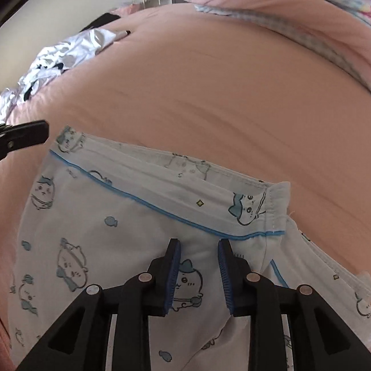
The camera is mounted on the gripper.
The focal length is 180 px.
| point (x=168, y=162) distance to camera | 14.7 centimetres. |
| viewer distance to point (x=202, y=329) | 9.0 centimetres. |
| the pink bedsheet seen at (x=229, y=100) to point (x=348, y=152) dist | 15.6 centimetres. |
| the pink bedsheet seen at (x=229, y=100) z distance from camera | 17.7 centimetres. |
| point (x=246, y=119) z distance from camera | 16.3 centimetres. |
| the white garment seen at (x=110, y=228) z-depth | 12.7 centimetres. |
| point (x=348, y=152) camera depth | 13.8 centimetres. |
| Euclidean point (x=202, y=329)–the white garment seen at (x=110, y=228) | 10.2 centimetres. |
